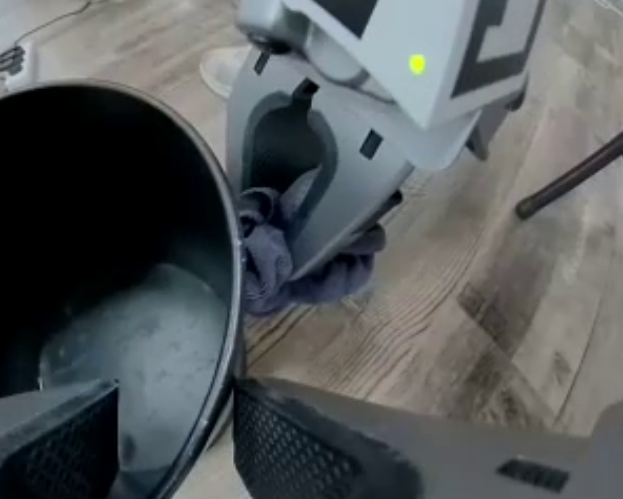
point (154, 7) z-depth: 0.616 metres
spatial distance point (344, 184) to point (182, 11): 0.779 metres
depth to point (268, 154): 0.169 metres
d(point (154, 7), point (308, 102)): 0.814 metres
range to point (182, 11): 0.607 metres
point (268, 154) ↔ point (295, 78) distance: 0.047 metres
